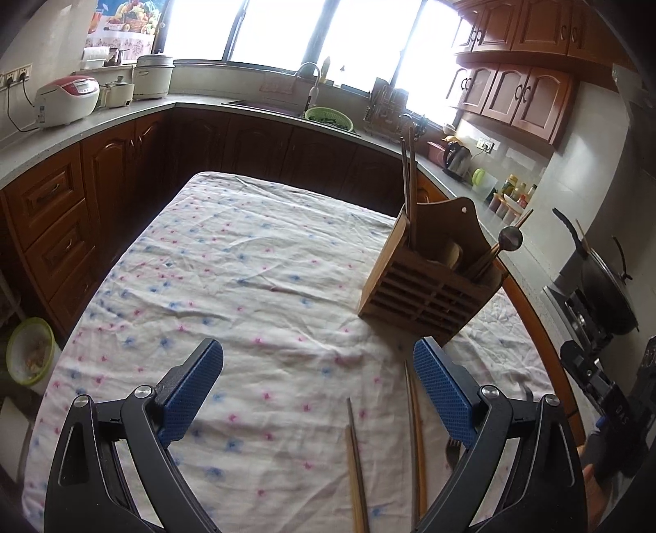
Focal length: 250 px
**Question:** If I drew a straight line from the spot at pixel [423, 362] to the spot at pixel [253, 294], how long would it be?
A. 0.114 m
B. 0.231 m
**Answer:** B.

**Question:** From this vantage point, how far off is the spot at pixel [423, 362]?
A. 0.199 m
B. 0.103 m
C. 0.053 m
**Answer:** B.

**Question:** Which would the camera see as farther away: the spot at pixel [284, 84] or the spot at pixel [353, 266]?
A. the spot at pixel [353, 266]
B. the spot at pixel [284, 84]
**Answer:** B.

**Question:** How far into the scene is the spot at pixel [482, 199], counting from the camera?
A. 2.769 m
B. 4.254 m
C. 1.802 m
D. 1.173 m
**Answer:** D.

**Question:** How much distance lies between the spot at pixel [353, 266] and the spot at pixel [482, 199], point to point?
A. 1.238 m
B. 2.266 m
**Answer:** A.

